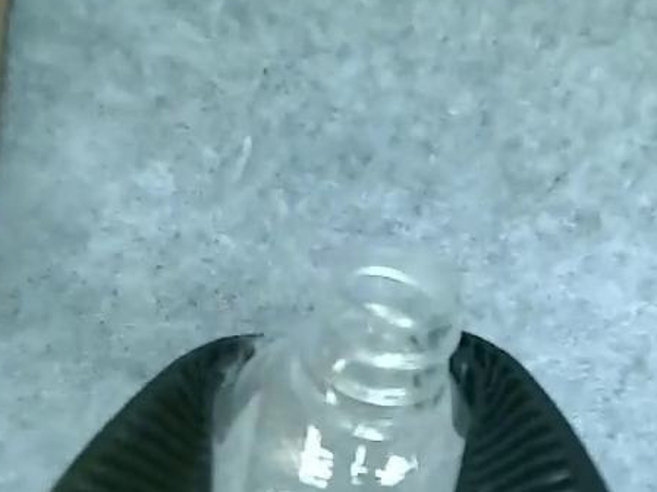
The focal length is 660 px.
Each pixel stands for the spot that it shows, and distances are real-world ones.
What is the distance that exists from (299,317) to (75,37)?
0.081 metres

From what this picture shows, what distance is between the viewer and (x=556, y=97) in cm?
13.9

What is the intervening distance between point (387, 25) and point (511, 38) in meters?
0.026

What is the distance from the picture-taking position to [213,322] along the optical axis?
0.556ft

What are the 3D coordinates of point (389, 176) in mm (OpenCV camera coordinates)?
(14, -16, 150)

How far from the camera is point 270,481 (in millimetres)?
138

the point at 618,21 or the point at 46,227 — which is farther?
the point at 46,227

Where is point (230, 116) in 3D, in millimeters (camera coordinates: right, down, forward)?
(-22, -29, 147)

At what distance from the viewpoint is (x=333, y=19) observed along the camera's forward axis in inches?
5.39

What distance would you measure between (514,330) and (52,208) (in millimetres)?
115

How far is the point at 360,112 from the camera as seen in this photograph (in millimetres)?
144

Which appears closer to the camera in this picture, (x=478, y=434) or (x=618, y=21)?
(x=478, y=434)

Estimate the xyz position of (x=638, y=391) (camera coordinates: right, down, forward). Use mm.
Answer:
(80, 38, 169)

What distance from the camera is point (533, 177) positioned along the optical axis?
0.147m

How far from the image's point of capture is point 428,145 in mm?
146

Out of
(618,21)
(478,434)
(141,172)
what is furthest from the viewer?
(141,172)

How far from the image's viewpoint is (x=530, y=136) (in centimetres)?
14.3

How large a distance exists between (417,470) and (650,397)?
7.3cm

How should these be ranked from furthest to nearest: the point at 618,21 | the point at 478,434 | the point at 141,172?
the point at 141,172
the point at 618,21
the point at 478,434

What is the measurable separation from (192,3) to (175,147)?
3.2 cm

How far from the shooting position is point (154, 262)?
16.4 centimetres

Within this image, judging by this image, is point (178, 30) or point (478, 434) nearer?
point (478, 434)
